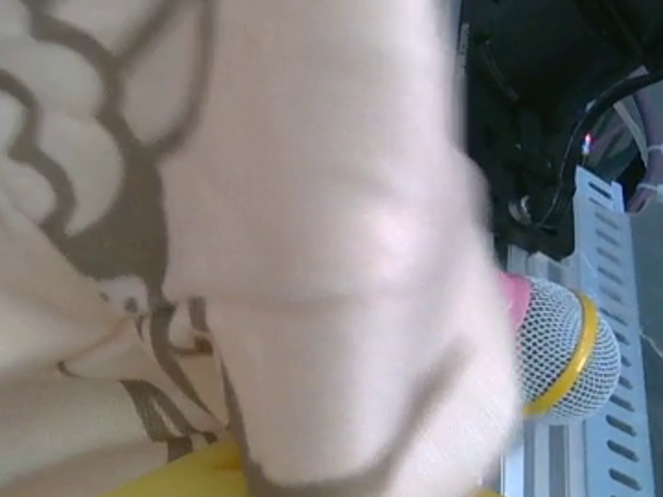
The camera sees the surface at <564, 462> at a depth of 0.291 meters.
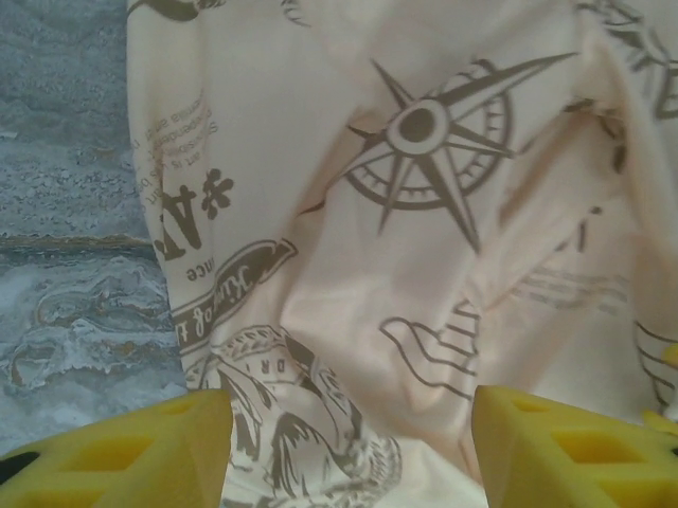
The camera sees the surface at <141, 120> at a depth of 0.188 meters.
